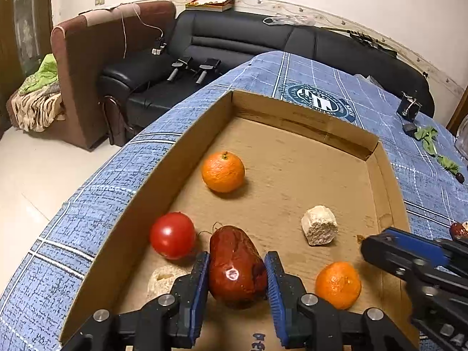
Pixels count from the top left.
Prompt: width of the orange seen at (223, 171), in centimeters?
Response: 3 cm wide.

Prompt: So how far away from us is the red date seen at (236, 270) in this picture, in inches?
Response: 4 in, roughly.

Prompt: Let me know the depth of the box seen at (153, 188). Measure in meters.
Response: I'd estimate 0.15 m.

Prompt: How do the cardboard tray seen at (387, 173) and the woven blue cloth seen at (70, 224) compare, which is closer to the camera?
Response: Pretty sure it's the woven blue cloth.

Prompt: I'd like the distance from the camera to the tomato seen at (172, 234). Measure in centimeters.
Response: That's 13 cm.

